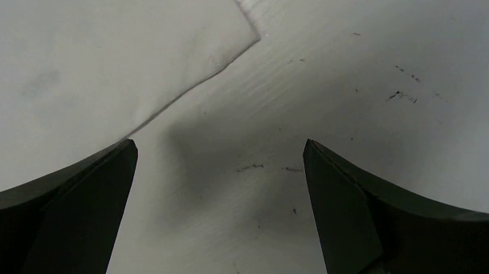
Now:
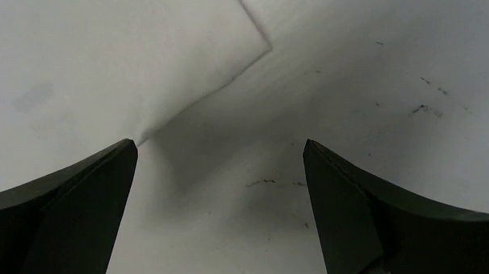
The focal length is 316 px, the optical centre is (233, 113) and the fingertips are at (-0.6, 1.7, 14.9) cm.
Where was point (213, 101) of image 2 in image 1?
[208, 88]
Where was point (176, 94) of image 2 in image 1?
[173, 80]
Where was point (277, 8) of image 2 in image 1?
[265, 3]
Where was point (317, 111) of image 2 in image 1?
[302, 98]
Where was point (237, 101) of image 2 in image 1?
[229, 87]
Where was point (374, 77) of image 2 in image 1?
[353, 65]
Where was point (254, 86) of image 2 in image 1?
[245, 74]
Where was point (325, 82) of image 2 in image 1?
[309, 70]
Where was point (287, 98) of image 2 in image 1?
[274, 85]
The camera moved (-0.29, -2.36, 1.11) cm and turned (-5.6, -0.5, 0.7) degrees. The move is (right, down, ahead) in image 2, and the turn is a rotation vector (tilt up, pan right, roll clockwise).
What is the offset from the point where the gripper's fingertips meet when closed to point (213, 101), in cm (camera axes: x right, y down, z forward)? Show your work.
Match in image 1: (208, 88)
Lens distortion: small
Without the rotation = (208, 88) rotated by (5.6, 0.5, -0.7) degrees = (210, 57)
Shift in y = 57 - 101 = -44 px
Pixels from centre = 57 - 113 = -56 px
Depth = (focal length × move down - pixels from centre × move ahead) / shift = (316 × (-2.36) - (-56) × 1.11) / (-44) = (-745.76 - (-62.16)) / (-44) = -683.6 / (-44) = 15.5 cm
Right of the camera = (x - centre x) × depth / focal length = (213 - 233) × 15.5 / 316 = -1.0 cm
Down from the camera = (y - centre y) × depth / focal length = (101 - 113) × 15.5 / 316 = -0.6 cm
From the fingertips = (right, down, depth) - fingertips = (-1.0, -0.6, 15.5) - (-0.6, 1.7, 14.9) = (-0.4, -2.3, 0.6) cm
Would closing now pinch that exact spot? no
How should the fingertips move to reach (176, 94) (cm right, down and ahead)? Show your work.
Match in image 1: (173, 80)
Lens distortion: small
Without the rotation = (173, 80) rotated by (5.6, 0.5, -0.7) degrees = (174, 49)
Shift in y = 49 - 94 = -45 px
Pixels from centre = 49 - 113 = -64 px
Depth = (focal length × move down - pixels from centre × move ahead) / shift = (316 × (-2.36) - (-64) × 1.11) / (-45) = (-745.76 - (-71.04)) / (-45) = -674.72 / (-45) = 15.0 cm
Right of the camera = (x - centre x) × depth / focal length = (176 - 233) × 15.0 / 316 = -2.7 cm
Down from the camera = (y - centre y) × depth / focal length = (94 - 113) × 15.0 / 316 = -0.9 cm
From the fingertips = (right, down, depth) - fingertips = (-2.7, -0.9, 15.0) - (-0.6, 1.7, 14.9) = (-2.1, -2.6, 0.1) cm
Would closing now pinch that exact spot? no
